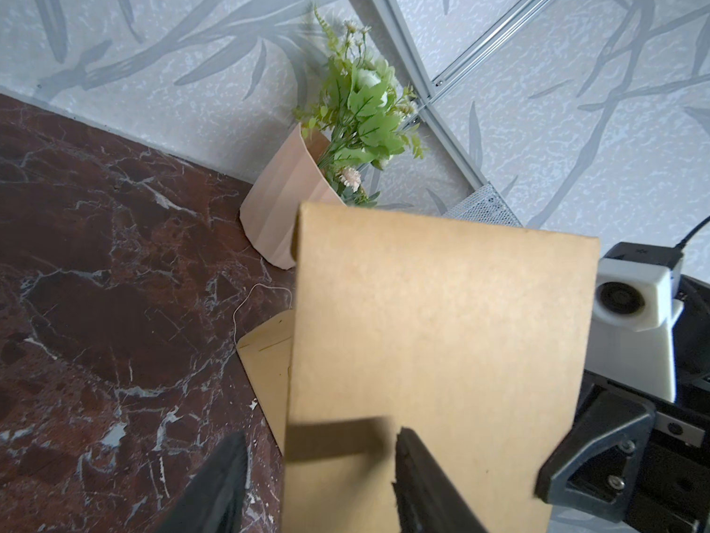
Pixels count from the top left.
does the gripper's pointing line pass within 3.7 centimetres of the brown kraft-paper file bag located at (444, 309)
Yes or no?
no
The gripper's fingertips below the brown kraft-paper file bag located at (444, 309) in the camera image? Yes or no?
yes
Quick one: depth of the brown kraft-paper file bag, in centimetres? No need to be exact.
approximately 11 centimetres
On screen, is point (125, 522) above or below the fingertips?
below
